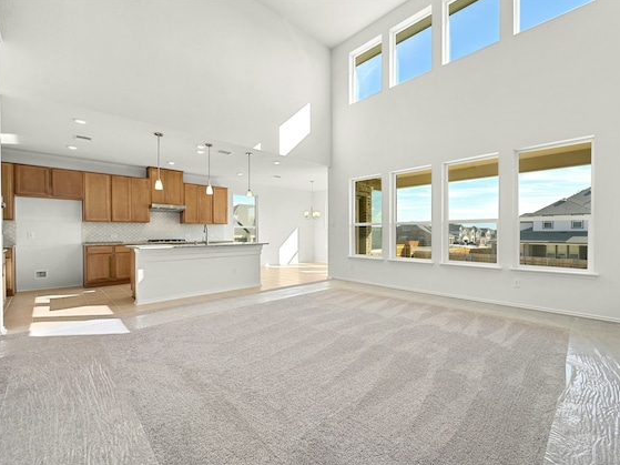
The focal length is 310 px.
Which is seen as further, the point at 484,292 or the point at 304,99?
the point at 304,99

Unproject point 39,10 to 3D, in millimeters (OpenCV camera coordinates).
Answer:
(-3275, -2699, 3905)

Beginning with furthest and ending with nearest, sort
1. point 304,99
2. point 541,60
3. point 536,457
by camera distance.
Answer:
point 304,99
point 541,60
point 536,457

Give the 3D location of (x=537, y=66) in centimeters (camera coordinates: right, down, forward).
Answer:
(331, -242, 428)

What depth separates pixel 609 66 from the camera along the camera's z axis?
12.0ft

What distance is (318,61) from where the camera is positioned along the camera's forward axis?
23.8 ft

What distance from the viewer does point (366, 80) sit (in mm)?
6989

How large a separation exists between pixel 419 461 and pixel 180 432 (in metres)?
1.30

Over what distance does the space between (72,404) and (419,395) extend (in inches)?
91.4

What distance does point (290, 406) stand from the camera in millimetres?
2003

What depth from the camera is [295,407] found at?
78.2 inches

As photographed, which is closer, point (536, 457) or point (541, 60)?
point (536, 457)

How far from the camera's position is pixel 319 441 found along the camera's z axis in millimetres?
1653

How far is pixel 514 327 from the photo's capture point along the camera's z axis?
3489 millimetres

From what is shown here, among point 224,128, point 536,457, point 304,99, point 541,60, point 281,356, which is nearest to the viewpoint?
point 536,457

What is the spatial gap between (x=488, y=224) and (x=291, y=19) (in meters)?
5.75

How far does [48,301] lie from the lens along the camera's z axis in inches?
215

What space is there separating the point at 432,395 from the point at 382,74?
633 centimetres

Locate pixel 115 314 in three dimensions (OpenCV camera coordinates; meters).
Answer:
(-2.72, 1.16, 4.47)

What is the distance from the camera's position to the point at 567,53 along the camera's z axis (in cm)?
401

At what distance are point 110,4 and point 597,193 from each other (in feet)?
22.9

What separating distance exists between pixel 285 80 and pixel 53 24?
147 inches

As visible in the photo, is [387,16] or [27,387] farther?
[387,16]
